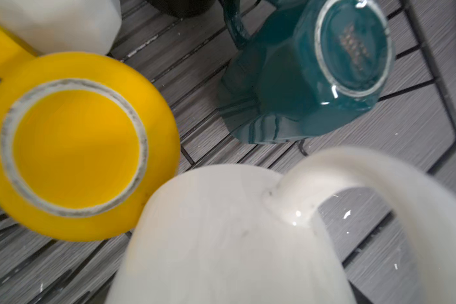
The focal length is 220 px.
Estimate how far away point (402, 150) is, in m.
0.30
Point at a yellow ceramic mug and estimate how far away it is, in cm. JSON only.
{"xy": [78, 133], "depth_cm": 8.8}
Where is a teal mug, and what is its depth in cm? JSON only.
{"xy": [307, 72], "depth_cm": 10.2}
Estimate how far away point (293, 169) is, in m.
0.07
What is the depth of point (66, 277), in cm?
19.6
